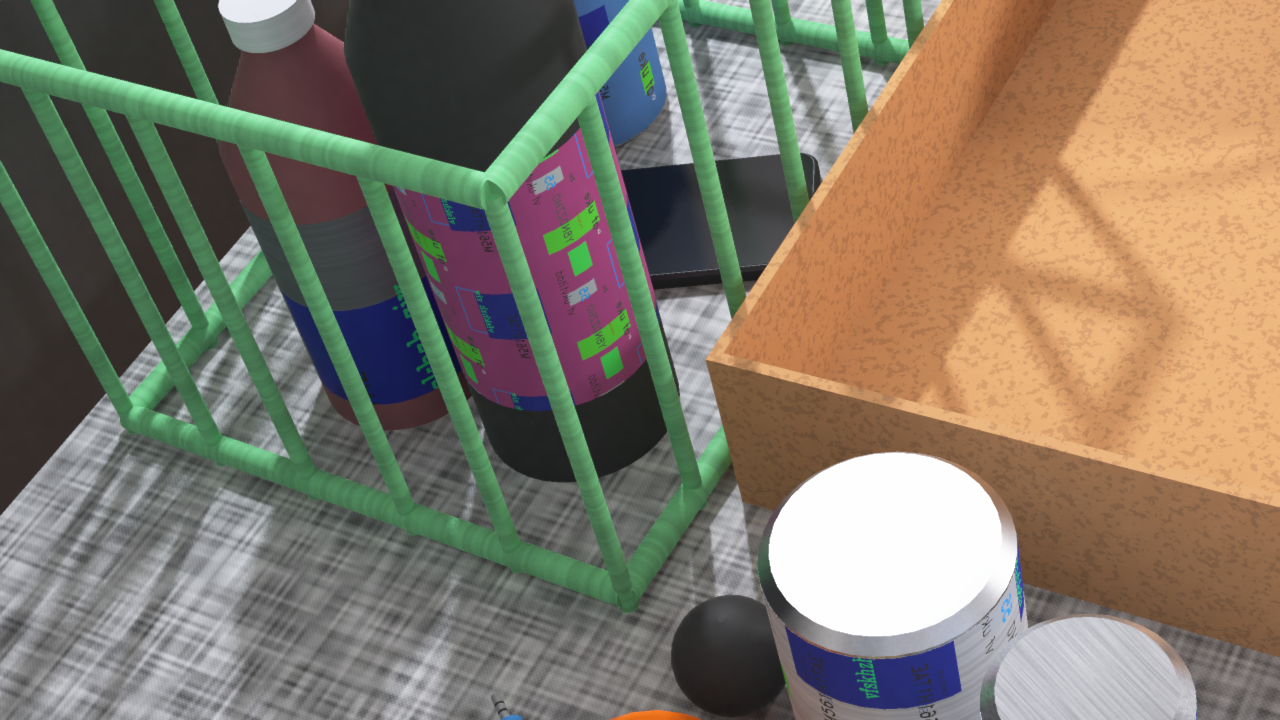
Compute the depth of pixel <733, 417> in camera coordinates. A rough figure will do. Around 741mm
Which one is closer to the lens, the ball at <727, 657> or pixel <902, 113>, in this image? The ball at <727, 657>
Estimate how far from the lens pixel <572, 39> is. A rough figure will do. Around 688mm
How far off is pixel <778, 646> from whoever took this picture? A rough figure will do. Around 625mm
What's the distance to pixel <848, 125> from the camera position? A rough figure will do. Around 908mm
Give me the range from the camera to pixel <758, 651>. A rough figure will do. Around 688mm
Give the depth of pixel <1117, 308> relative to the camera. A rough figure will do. Around 801mm
